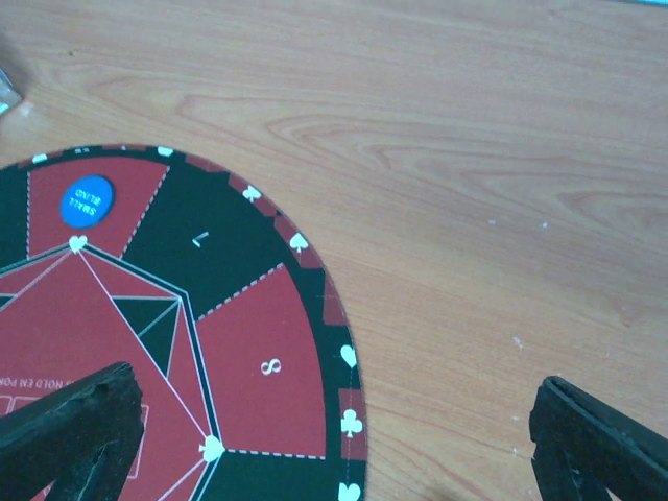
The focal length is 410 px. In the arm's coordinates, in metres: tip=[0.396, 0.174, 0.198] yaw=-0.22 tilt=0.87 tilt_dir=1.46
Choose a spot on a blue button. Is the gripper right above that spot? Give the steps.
Blue button: pixel (87, 203)
Going straight down, the gripper lands at: (379, 402)
Gap right in the picture ≈ -0.240 m
Gap up in the picture ≈ 0.162 m
Picture right, in the arm's axes = (cos(yaw), sin(yaw)) = (cos(-0.22), sin(-0.22)) = (0.976, -0.218)
Picture up, in the arm's axes = (-sin(yaw), cos(yaw)) = (0.218, 0.976)
Move = gap right × picture right + gap up × picture up = -0.240 × (0.976, -0.218) + 0.162 × (0.218, 0.976) = (-0.199, 0.210) m
New position = tip + move = (0.396, 0.174) + (-0.199, 0.210) = (0.197, 0.384) m
Distance to move = √((-0.199)² + 0.210²) = 0.289 m
Lined up (within 0.02 m)? 0.289 ≥ 0.02, so no
